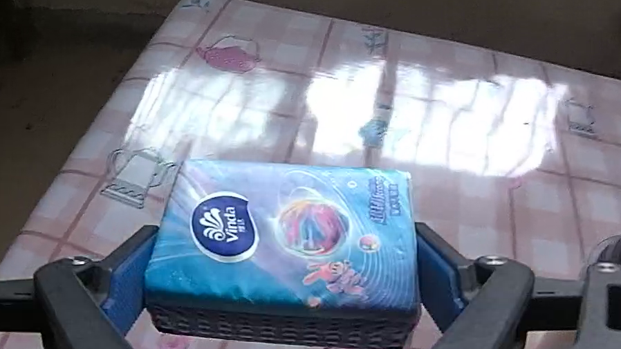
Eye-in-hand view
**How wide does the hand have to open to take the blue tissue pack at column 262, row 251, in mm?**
65

